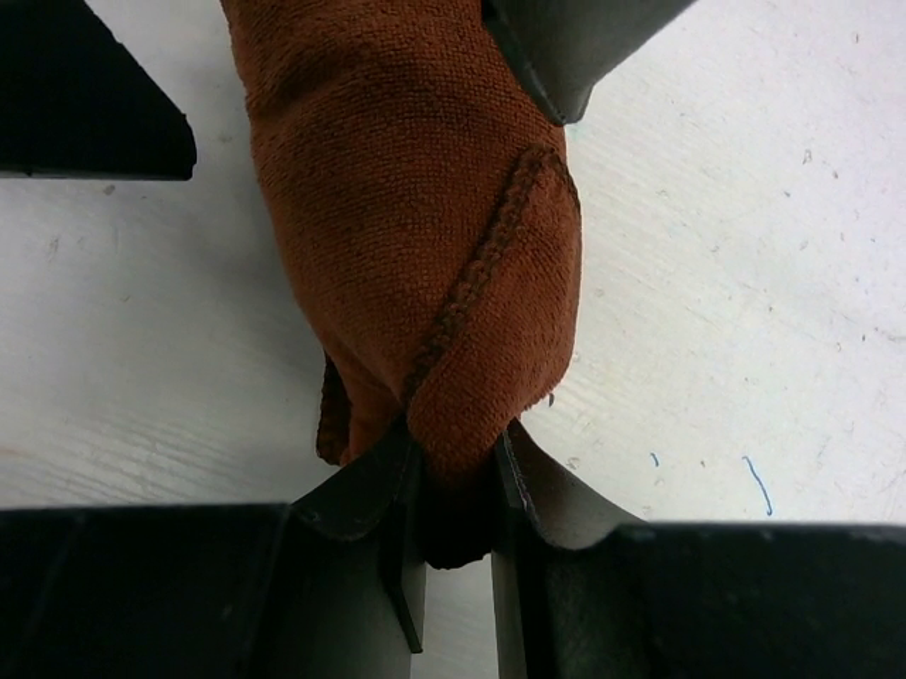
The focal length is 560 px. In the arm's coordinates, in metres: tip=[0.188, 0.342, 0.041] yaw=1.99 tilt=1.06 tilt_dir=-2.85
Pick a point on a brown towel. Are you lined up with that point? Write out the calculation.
Brown towel: pixel (414, 176)
Where the gripper would land if it went straight down: (459, 415)
Offset right in the image ≈ -0.019 m
Offset up in the image ≈ 0.047 m
Image right, in the arm's axes = (cos(yaw), sin(yaw)) = (cos(1.99), sin(1.99)) = (-0.407, 0.913)
Image up, in the arm's axes = (-sin(yaw), cos(yaw)) = (-0.913, -0.407)
Move = offset right × image right + offset up × image up = -0.019 × (-0.407, 0.913) + 0.047 × (-0.913, -0.407) = (-0.035, -0.036) m
Goal = tip + move = (0.188, 0.342) + (-0.035, -0.036) = (0.153, 0.306) m
Distance to move = √((-0.035)² + (-0.036)²) = 0.050 m
Lined up (within 0.02 m)? 0.050 ≥ 0.02, so no
